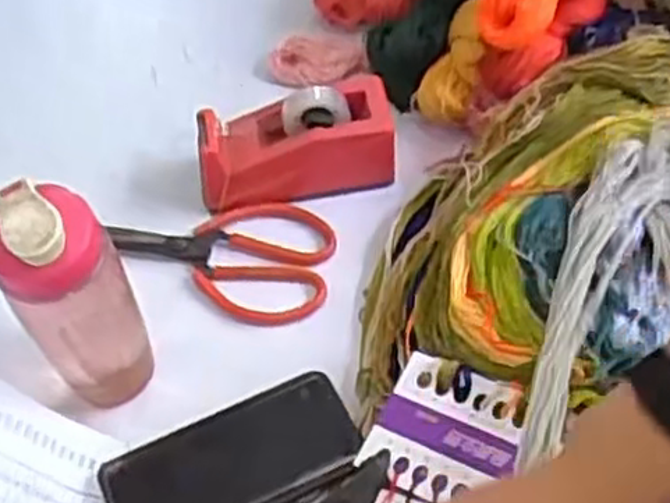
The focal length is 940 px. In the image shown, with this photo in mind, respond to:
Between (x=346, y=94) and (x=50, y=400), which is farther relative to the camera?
(x=346, y=94)

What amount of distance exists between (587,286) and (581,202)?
0.059 meters

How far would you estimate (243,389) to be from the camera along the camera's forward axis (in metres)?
0.662

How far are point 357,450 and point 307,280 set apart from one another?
14.9 centimetres

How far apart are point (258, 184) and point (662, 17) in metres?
0.332

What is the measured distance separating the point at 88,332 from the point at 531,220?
0.301 m

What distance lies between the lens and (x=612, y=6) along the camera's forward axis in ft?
2.437

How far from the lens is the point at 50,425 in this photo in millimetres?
623

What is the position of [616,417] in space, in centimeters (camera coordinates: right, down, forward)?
(12.1, 7.1, 40.2)

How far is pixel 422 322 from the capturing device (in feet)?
2.109

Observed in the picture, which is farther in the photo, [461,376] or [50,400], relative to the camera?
[50,400]

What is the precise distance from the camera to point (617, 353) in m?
0.565

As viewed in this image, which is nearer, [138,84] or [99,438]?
[99,438]

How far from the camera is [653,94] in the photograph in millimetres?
683

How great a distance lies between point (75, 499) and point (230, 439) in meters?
0.109

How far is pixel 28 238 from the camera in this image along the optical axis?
0.499m

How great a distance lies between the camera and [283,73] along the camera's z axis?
0.825 m

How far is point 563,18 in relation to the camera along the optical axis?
2.392 ft

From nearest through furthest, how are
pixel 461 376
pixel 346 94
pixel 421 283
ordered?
pixel 461 376 < pixel 421 283 < pixel 346 94

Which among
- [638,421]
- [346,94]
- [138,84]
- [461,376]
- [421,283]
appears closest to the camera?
[638,421]

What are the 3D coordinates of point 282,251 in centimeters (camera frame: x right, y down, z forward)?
(-4.1, 0.0, 72.6)

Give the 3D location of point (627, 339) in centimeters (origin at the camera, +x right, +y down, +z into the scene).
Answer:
(17.8, 5.3, 56.9)

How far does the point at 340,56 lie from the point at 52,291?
0.397 meters
